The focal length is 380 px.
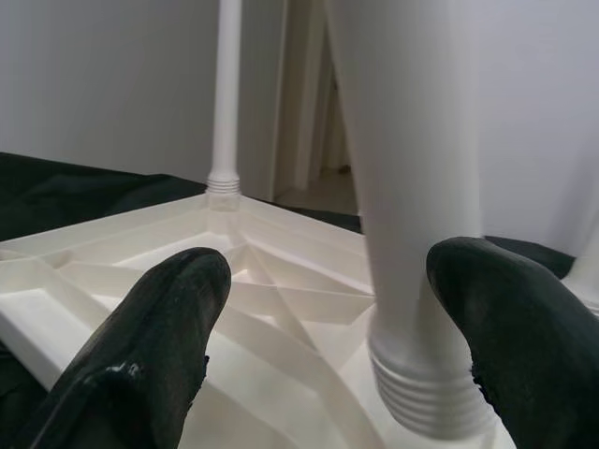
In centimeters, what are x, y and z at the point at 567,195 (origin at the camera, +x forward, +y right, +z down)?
(42.3, 30.2, -2.6)

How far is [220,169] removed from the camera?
52.5cm

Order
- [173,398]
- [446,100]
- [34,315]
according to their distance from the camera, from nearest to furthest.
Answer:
[173,398] < [446,100] < [34,315]

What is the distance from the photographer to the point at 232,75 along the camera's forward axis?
1.670ft

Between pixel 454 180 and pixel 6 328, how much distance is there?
12.97 inches

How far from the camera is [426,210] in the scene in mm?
95

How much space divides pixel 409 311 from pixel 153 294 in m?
0.07

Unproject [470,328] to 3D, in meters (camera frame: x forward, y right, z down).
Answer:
(0.081, 0.037, 0.024)

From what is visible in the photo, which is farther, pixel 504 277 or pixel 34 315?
pixel 34 315

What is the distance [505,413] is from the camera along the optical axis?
6.9 centimetres

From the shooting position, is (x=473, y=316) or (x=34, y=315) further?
(x=34, y=315)

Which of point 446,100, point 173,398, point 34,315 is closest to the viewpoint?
point 173,398

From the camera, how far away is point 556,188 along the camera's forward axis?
427mm

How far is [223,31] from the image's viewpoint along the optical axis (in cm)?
49.2

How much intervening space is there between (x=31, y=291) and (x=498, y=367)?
364mm

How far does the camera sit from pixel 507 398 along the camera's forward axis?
6.9cm

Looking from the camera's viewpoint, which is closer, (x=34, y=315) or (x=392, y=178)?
(x=392, y=178)

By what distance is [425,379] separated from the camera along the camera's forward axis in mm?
101

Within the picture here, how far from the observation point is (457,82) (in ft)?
0.29

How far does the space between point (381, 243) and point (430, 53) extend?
48 mm

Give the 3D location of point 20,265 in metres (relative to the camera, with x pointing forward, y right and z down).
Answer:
(0.317, -0.236, 0.039)
